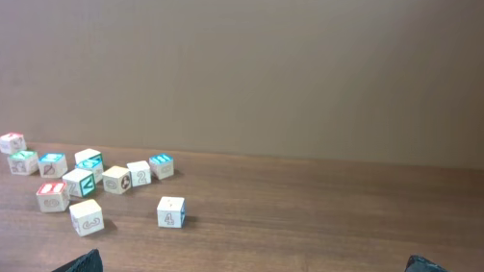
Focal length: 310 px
Should a centred tool travel towards or away from the left side of the frame to grab the pale block at (86, 210)?

Towards.

Turned upside down, would this picture show the plain block at (139, 167) on the gripper's left?

No.

Seen from the camera, to align the gripper with the pale block at (86, 210), should I move the pale block at (86, 210) right or left?

Right.

If y increases upward from the bottom of the image, is the y of the plain block at (139, 167) minus the y of the pale block at (86, 210) negative or positive?

Positive.

